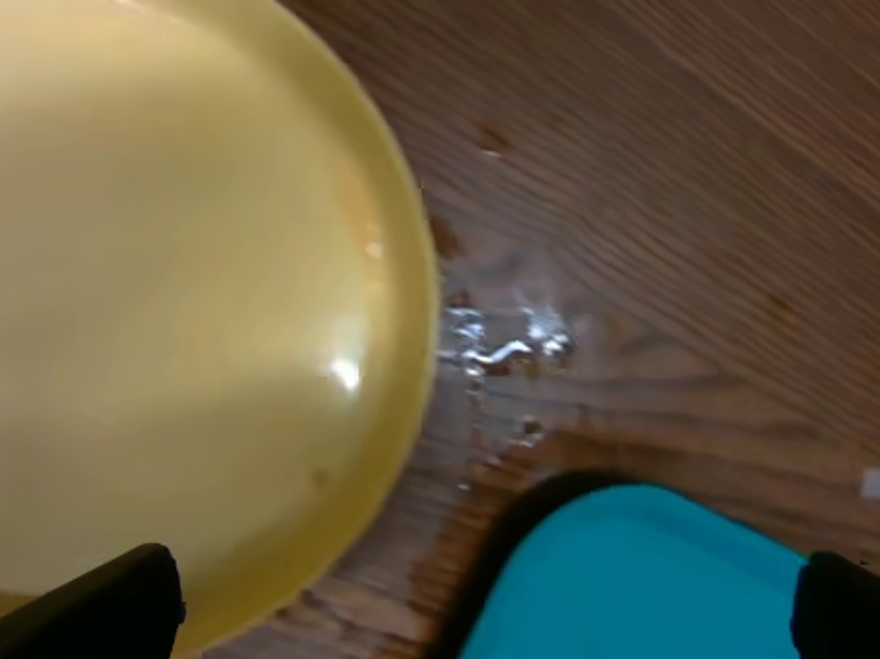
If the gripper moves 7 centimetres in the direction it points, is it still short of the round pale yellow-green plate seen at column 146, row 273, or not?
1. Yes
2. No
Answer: 1
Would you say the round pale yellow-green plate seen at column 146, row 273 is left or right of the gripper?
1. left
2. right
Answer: 1
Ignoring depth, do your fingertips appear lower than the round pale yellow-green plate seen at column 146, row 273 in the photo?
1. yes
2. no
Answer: 1
